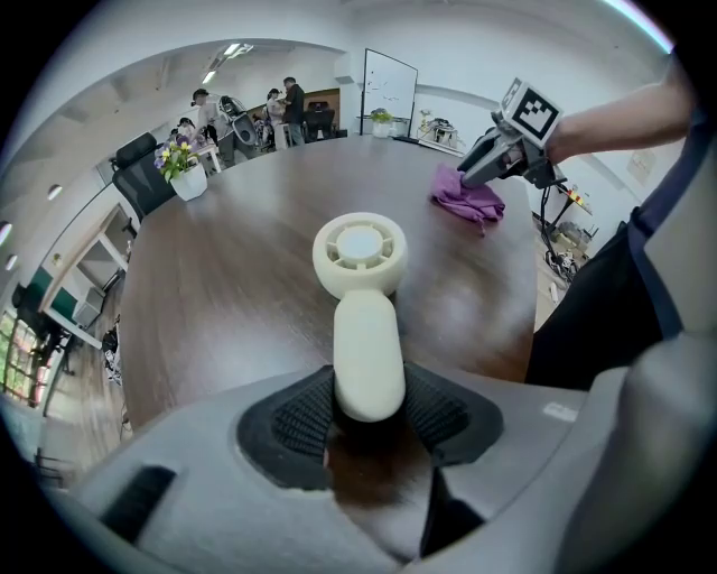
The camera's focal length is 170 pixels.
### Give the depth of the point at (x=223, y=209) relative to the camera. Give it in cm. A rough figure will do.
23 centimetres

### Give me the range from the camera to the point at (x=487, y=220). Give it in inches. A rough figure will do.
10 inches

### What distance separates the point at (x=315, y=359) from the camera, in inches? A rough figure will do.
4 inches

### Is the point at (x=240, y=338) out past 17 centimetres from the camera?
no

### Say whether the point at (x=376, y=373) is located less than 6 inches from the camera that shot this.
yes

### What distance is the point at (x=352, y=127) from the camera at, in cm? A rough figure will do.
268 centimetres

